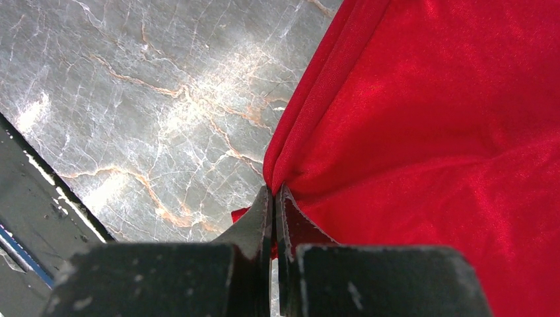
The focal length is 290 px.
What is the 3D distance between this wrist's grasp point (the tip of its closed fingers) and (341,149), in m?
0.042

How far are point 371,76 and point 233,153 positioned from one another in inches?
3.61

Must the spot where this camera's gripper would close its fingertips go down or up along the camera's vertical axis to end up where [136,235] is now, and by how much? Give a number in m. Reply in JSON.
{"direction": "down", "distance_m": 0.037}

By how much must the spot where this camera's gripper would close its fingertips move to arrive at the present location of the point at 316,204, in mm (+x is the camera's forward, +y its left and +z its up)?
(12, -23, -9)

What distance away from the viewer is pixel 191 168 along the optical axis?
18.5cm

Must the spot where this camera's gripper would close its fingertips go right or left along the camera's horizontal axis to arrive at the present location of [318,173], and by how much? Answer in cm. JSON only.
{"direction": "right", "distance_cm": 2.4}

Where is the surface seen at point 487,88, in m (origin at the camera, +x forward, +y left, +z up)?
(0.144, -0.107, 0.036)

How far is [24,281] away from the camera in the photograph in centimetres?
21.4

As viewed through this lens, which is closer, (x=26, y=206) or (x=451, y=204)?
(x=451, y=204)

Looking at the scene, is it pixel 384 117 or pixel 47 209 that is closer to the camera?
pixel 384 117

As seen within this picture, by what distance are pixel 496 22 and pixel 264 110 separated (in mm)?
125

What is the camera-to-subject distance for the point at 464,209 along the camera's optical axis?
159 mm

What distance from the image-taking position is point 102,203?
198 millimetres

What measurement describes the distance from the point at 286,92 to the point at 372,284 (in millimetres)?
147

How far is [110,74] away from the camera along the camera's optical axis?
179 mm

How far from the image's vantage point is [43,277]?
213 mm

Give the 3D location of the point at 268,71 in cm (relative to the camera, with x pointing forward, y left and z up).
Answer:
(16.7, 0.6, 5.1)

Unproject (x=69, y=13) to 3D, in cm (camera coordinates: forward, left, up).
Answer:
(17.4, 12.9, 9.0)

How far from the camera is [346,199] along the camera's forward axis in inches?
6.36

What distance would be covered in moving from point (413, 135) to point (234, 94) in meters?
0.103

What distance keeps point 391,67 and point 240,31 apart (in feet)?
0.283

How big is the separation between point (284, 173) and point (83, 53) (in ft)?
0.489

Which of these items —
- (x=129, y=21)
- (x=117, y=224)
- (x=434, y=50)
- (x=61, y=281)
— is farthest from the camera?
(x=117, y=224)

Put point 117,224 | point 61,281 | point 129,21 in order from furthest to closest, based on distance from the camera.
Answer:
1. point 117,224
2. point 129,21
3. point 61,281

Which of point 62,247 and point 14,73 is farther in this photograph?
point 62,247

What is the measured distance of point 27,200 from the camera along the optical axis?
0.668 ft

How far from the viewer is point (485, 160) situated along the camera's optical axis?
0.151m
